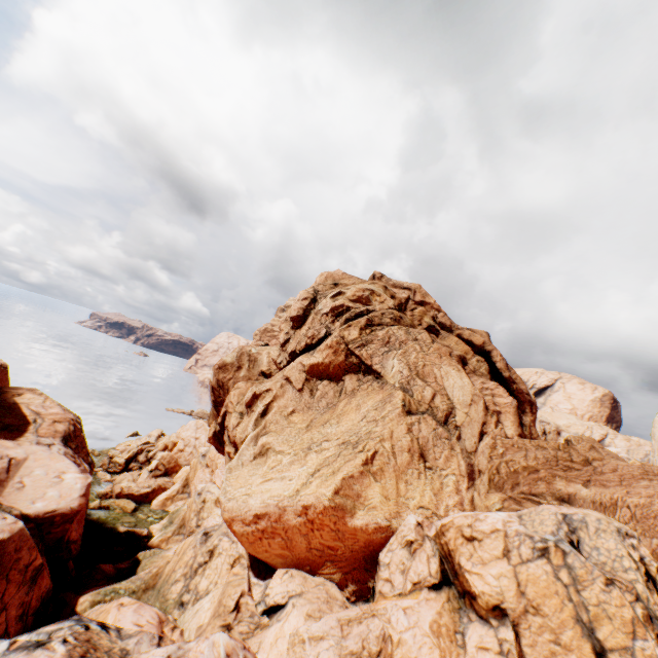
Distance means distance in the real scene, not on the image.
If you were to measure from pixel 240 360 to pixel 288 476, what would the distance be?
24.1 m

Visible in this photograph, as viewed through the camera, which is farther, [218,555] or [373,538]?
[218,555]

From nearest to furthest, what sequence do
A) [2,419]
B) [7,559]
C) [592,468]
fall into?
[7,559] < [592,468] < [2,419]

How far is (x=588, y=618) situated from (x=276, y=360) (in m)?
26.8

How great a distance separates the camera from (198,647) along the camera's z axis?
10938 millimetres

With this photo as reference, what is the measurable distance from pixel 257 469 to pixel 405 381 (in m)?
13.2

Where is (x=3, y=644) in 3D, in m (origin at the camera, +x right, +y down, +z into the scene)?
(-8.49, 8.22, 8.59)

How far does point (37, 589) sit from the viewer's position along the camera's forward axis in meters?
20.5

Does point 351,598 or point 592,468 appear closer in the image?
point 351,598

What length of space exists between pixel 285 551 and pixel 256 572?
2.83 metres

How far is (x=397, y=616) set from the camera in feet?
50.1

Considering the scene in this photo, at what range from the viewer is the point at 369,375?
2820 cm

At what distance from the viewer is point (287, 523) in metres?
20.3

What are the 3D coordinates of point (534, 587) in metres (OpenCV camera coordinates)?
(9.37, 11.81, 15.03)

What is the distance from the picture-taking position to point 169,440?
189 ft

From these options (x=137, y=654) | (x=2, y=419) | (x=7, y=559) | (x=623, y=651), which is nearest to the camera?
(x=137, y=654)

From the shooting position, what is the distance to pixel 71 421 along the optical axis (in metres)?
29.9

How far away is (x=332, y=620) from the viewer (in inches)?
618

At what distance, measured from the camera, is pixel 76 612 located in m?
21.4

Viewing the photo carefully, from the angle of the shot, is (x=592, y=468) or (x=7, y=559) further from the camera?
(x=592, y=468)

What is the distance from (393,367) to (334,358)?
5.04m

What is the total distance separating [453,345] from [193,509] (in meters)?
33.5

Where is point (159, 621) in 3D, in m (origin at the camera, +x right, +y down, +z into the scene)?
(-9.83, 17.00, 19.12)
